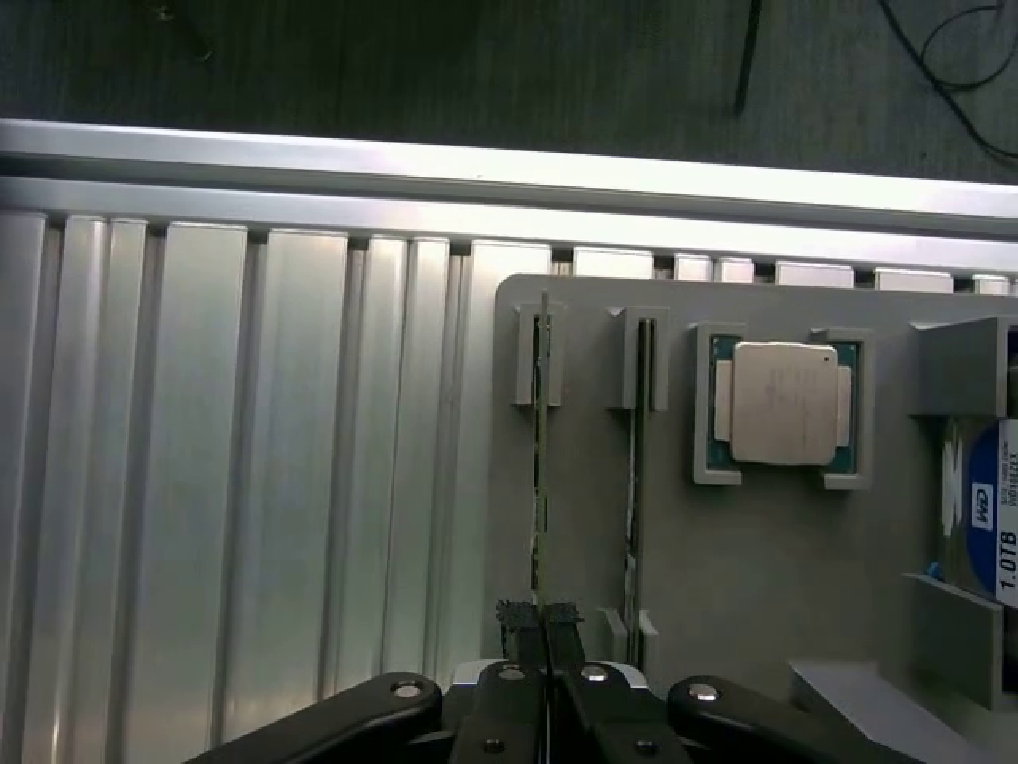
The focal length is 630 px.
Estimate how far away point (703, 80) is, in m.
1.10
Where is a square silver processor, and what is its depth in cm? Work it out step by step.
Position in the image: (783, 414)
Edge pixels: (716, 401), (843, 405)
Span in pixels = √((843 - 716)² + (405 - 401)²) = 127 px
Real span ≈ 4.6 cm
Distance from the camera = focal length · real span / span in pixels = 630 · 4.6 / 127 = 22.8 cm
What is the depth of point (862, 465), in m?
0.22
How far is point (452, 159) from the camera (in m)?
0.25
